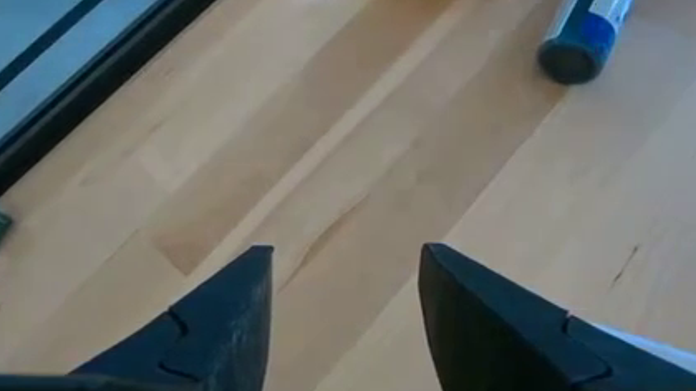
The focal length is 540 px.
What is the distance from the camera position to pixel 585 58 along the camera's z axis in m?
0.30

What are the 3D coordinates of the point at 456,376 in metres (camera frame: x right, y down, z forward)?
(0.017, 0.029, 0.090)

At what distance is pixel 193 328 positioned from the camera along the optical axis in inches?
2.66

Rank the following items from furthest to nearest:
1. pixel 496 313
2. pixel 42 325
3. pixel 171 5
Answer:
1. pixel 171 5
2. pixel 42 325
3. pixel 496 313

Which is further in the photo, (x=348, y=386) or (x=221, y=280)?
(x=348, y=386)

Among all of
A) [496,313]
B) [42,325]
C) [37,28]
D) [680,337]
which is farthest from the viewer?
[37,28]

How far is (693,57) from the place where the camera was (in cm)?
32.6

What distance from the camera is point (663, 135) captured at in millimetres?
307

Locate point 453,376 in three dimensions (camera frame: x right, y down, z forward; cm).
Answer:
(1.7, 3.0, 9.2)

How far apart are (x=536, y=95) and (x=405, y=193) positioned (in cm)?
9.8

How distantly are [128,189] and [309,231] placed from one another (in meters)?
0.12

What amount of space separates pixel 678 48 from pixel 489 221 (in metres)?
0.15

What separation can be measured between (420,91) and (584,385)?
0.29 metres

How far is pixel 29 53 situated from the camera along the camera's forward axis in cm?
164.9

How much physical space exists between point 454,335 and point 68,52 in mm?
1860

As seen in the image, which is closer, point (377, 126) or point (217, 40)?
point (377, 126)

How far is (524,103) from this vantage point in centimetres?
32.4

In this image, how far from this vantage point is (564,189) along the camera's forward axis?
29.9 centimetres

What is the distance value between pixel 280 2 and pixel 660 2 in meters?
0.24

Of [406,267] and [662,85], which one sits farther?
[662,85]

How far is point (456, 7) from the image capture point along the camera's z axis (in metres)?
0.36

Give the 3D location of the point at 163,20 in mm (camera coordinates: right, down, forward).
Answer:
(-133, -126, 367)

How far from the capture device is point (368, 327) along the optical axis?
27.7cm
